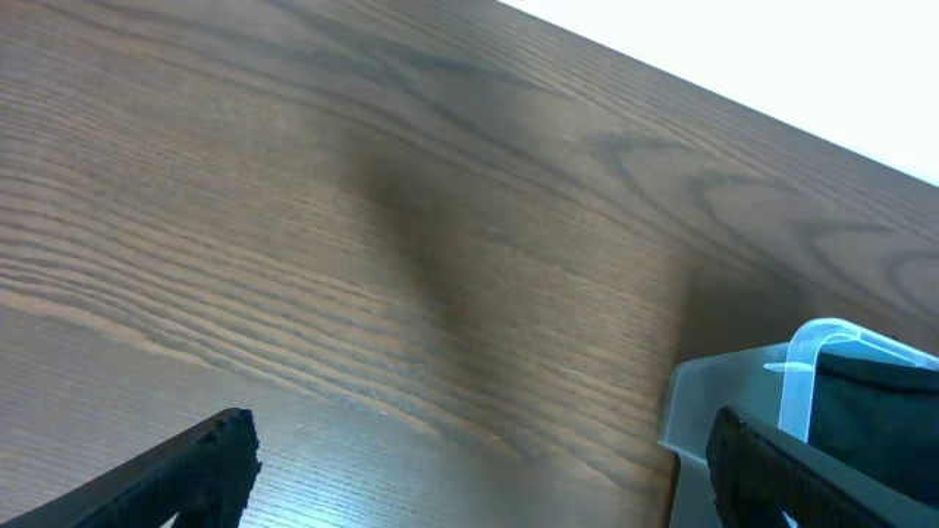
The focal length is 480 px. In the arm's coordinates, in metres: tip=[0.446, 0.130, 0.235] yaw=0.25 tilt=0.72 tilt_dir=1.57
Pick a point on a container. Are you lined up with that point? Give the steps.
Container: at (757, 380)
Spot straight below the gripper: (395, 397)
Gap right in the picture ≈ 0.192 m
Gap up in the picture ≈ 0.012 m
Picture right, in the arm's axes = (cos(yaw), sin(yaw)) = (cos(0.25), sin(0.25)) = (0.969, 0.247)
Picture up, in the arm's axes = (-sin(yaw), cos(yaw)) = (-0.247, 0.969)
Move = gap right × picture right + gap up × picture up = 0.192 × (0.969, 0.247) + 0.012 × (-0.247, 0.969) = (0.183, 0.059) m
Target = tip + move = (0.446, 0.130) + (0.183, 0.059) = (0.629, 0.189) m
Length of the move = √(0.183² + 0.059²) = 0.192 m
Lined up (within 0.02 m)? 0.192 ≥ 0.02, so no
